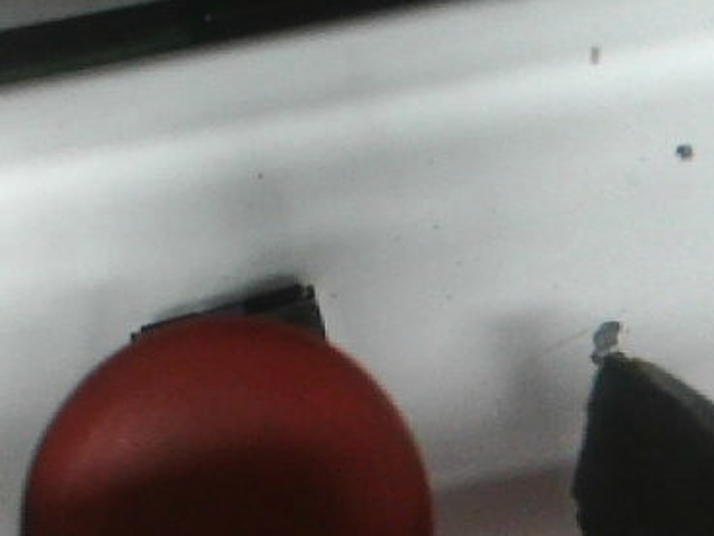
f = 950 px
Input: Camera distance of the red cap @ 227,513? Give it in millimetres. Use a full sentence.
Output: By my estimate, the red cap @ 227,513 is 89 mm from the camera.
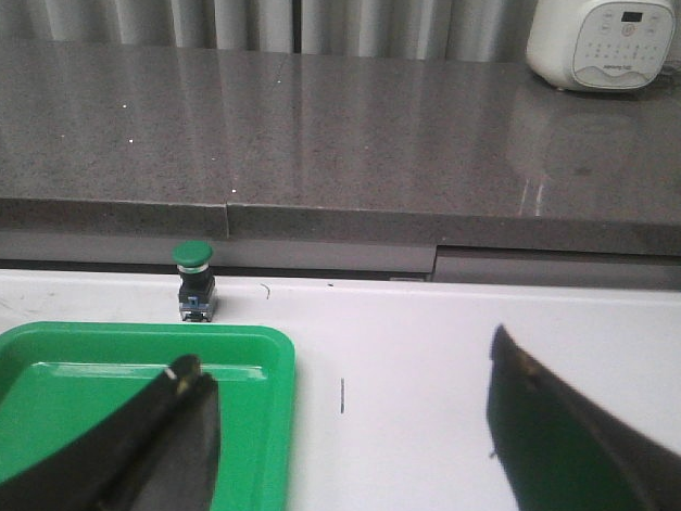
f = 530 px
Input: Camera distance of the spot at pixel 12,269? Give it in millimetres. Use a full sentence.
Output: By my estimate, the spot at pixel 12,269 is 597 mm from the camera.
